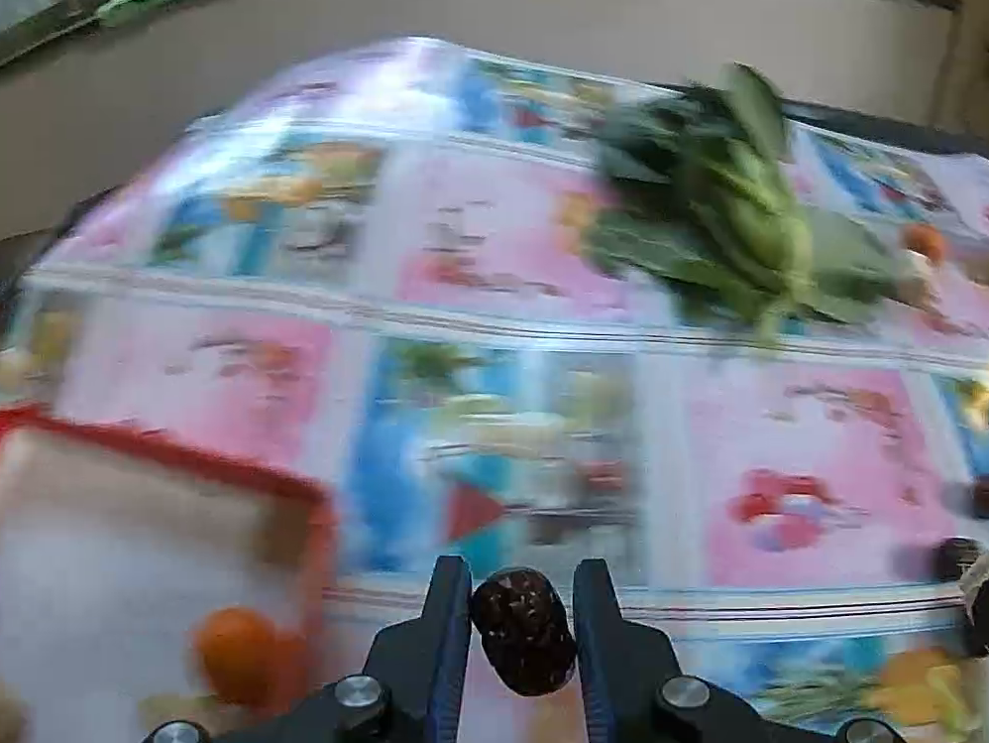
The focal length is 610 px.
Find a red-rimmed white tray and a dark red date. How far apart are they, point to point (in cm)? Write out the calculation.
Red-rimmed white tray: at (4, 441), depth ~ 21.3 cm
Dark red date: at (524, 632), depth ~ 10.3 cm
Gap in the image plane ~ 24.7 cm
Depth gap = 21.3 - 10.3 = 11.0 cm
Distance = sqrt(gap in the image plane**2 + depth gap**2) = sqrt(24.7**2 + 11.0**2) = 27.0 cm
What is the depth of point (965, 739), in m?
0.155
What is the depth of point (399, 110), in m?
0.350
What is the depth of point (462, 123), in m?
0.354
